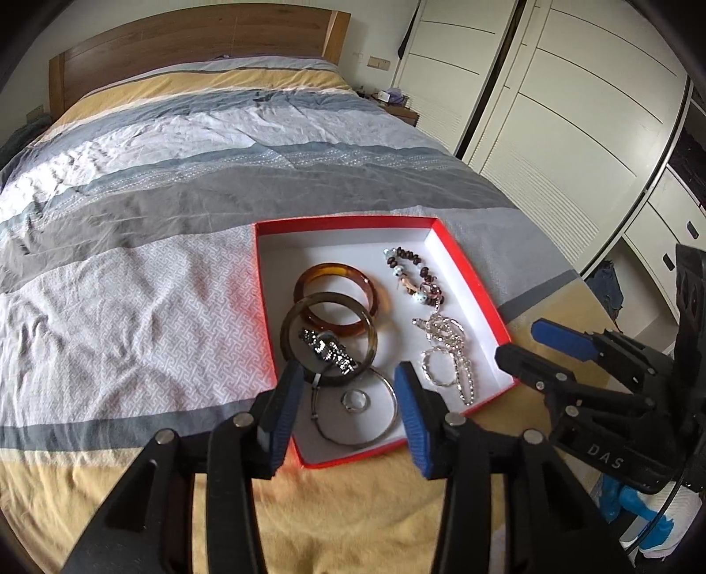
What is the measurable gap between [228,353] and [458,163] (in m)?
0.670

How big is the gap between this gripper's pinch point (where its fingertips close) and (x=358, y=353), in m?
0.090

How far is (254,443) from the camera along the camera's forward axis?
7.0cm

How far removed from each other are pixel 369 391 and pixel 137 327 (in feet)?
0.672

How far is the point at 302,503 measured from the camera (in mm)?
136

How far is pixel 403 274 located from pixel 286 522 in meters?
0.243

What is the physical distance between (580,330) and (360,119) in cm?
76.1

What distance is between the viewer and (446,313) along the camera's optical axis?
10.44 inches

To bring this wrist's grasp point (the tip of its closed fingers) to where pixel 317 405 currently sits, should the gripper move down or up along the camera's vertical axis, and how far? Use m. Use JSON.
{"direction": "down", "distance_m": 0.044}

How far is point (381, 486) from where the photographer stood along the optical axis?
0.149 meters

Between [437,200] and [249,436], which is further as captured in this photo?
[437,200]

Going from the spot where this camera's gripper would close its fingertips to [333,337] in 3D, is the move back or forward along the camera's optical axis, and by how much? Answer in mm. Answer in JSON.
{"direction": "forward", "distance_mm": 78}

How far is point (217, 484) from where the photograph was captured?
1.90 inches

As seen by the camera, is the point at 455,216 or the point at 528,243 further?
the point at 528,243

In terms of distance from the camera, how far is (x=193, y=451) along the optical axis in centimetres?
6.3

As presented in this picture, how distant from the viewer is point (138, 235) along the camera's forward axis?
233 millimetres

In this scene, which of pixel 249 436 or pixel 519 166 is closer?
pixel 249 436

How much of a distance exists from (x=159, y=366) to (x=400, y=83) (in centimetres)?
211.0

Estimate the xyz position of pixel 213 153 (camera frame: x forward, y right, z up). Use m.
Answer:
(0.382, -0.238, 0.250)

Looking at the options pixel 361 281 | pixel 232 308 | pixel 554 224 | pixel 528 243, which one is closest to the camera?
pixel 232 308

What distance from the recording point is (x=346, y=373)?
0.195 metres

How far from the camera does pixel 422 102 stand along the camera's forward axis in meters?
1.369

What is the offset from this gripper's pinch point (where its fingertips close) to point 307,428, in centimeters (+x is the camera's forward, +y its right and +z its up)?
(4.3, -2.9, -5.7)

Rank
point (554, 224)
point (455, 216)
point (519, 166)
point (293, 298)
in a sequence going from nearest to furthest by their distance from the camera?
point (293, 298) < point (455, 216) < point (554, 224) < point (519, 166)

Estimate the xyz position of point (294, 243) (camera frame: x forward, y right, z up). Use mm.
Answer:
(259, -55, 53)

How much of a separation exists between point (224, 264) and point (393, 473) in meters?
0.230

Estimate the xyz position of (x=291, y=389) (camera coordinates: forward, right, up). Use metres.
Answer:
(0.097, -0.022, -0.035)
